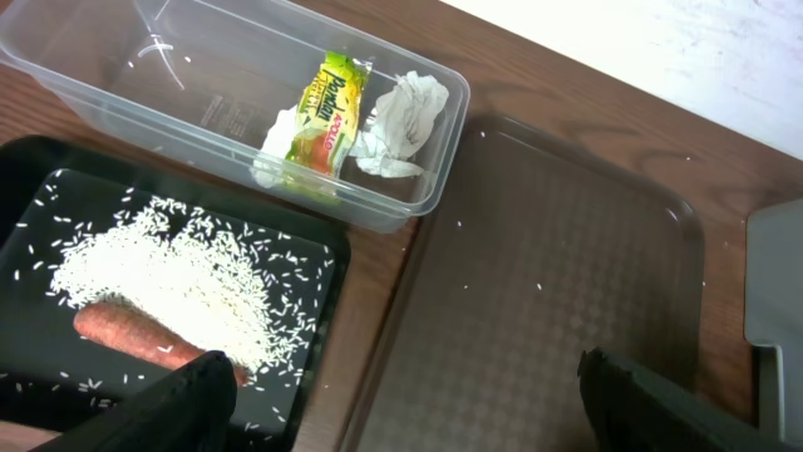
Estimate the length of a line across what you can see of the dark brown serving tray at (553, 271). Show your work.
True size ≈ 30.7 cm
Opposite edges: (404, 277), (692, 381)
Size in pixels = √((692 − 404)² + (381 − 277)²) = 306 px
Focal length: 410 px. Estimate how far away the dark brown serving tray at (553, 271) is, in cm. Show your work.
Distance = focal length × true size ÷ size in pixels = 410 × 30.7 ÷ 306 = 41.1 cm
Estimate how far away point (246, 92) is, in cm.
39.4
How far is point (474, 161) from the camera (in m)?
0.425
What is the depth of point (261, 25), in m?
0.351
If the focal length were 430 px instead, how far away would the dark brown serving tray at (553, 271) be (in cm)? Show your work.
Distance = focal length × true size ÷ size in pixels = 430 × 30.7 ÷ 306 = 43.1 cm
